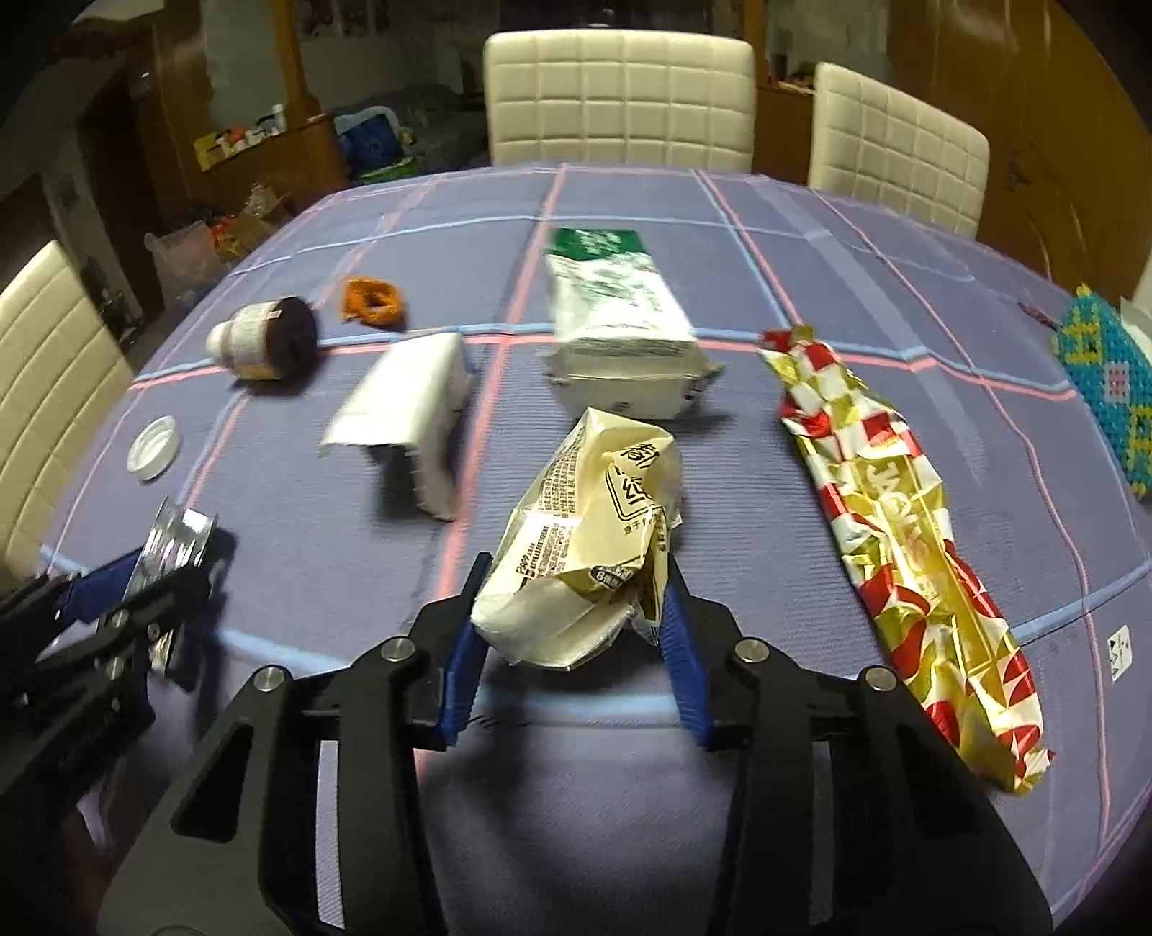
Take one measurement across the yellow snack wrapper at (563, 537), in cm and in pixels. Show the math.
Real size ≈ 3.9 cm
Opposite edges: (507, 527), (667, 557)
Size in the image = √((667 - 507)² + (557 - 527)²) = 163 px
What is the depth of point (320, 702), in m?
0.064
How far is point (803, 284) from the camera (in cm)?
25.5
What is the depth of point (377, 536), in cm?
14.9
